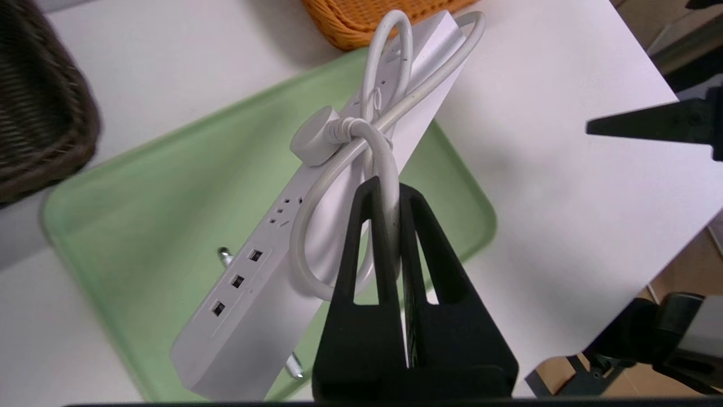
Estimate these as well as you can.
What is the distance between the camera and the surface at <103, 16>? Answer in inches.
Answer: Depth: 15.0 in.
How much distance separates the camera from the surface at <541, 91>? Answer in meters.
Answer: 0.498 m.
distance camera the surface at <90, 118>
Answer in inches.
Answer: About 9.9 in.
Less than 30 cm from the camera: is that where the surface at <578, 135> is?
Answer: No.
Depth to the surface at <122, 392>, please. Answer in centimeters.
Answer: 30.6 cm.
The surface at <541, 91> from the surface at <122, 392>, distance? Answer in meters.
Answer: My estimate is 0.583 m.
